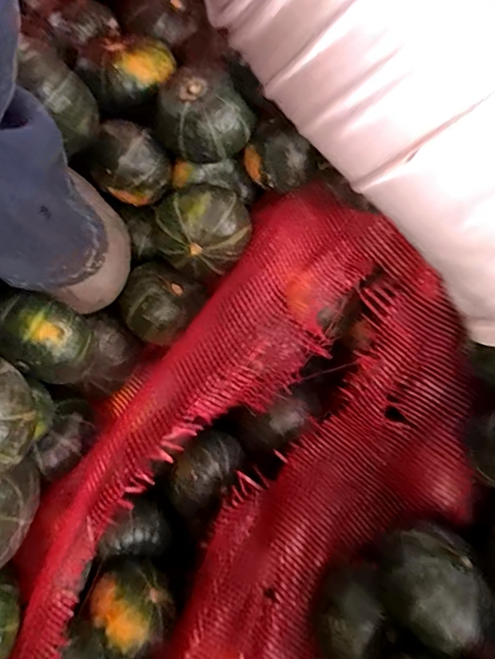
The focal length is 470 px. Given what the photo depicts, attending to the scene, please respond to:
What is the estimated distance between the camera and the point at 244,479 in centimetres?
46.4

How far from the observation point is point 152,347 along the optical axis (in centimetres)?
52.4

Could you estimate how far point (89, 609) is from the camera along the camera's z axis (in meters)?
0.43

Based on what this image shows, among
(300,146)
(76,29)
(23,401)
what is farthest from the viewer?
(76,29)

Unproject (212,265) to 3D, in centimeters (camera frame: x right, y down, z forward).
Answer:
(-3.4, -6.3, 46.9)

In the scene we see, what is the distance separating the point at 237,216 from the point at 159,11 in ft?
0.79

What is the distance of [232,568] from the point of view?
1.412 ft

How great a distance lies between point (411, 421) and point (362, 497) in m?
0.08

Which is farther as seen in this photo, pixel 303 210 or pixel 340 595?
pixel 303 210

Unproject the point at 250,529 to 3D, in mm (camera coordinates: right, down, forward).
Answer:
(3, 187, 443)

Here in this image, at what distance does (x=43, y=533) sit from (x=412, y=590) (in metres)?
0.32

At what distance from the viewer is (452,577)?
0.34 metres

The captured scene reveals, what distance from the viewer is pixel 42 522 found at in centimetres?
43.3

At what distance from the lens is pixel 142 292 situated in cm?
45.1

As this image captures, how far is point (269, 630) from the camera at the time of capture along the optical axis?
1.308 feet

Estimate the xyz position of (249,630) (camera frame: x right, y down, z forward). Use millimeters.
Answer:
(2, 257, 404)

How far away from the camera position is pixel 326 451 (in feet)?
1.50

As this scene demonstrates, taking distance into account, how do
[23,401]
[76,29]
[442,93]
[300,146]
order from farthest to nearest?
[76,29] > [300,146] > [23,401] > [442,93]

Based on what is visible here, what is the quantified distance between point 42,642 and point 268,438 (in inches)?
10.27

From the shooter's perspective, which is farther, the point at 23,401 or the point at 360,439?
the point at 360,439

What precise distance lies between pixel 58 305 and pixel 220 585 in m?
0.29

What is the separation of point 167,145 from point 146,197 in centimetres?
5.3

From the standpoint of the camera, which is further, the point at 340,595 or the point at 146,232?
the point at 146,232
